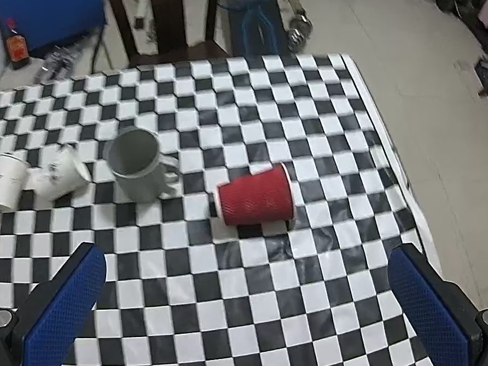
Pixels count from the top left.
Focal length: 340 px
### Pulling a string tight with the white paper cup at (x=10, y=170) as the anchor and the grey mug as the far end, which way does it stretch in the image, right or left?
Right

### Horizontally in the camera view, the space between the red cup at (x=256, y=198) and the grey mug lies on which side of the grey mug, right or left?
Right

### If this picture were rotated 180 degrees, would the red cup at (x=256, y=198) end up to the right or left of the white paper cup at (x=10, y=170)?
Left

